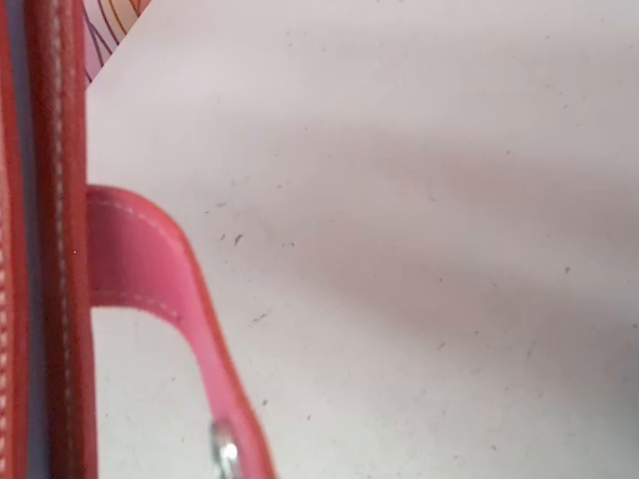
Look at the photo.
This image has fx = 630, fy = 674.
depth from camera for the spot at (419, 327)
Measure in centimeters. -> 32.1 centimeters
Is the spot at (54, 92) or is the spot at (482, 49) the farther one from the camera? -> The spot at (482, 49)
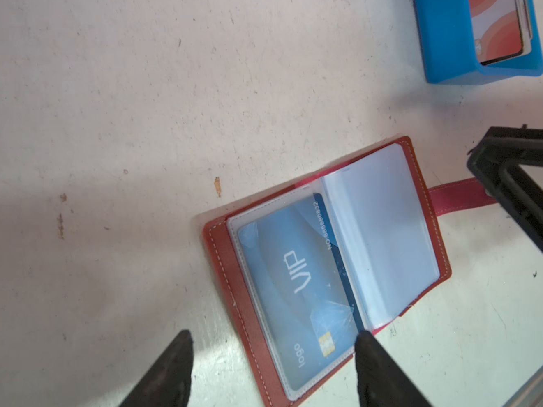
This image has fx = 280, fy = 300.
depth from camera for the spot at (11, 105)
Measure in centimeters. -> 11.2 centimeters
Is the spot at (289, 116) or is the spot at (76, 125) the farther one from the camera? -> The spot at (289, 116)
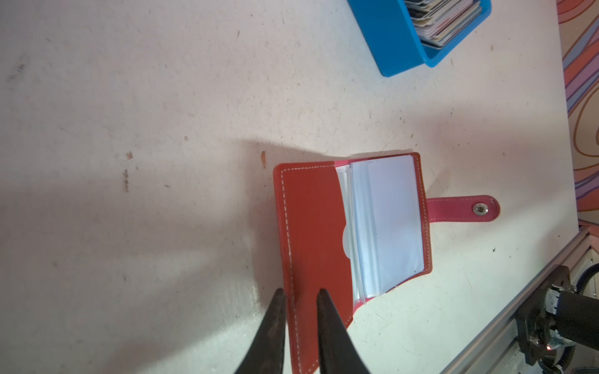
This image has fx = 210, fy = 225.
depth from camera for the spot at (531, 67)
Measure in centimeters. -> 34.5 centimeters
Is the spot at (163, 148) or is the spot at (368, 72) the farther one from the camera? -> The spot at (368, 72)
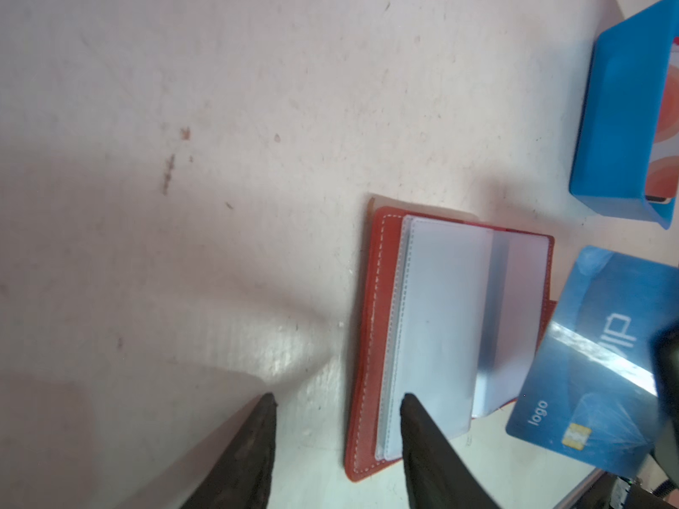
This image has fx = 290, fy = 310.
depth from camera for the spot at (559, 66)
Measure in centimeters. -> 18.2 centimeters
Is the spot at (357, 445) or is the spot at (229, 134) the farther one from the camera? -> The spot at (357, 445)
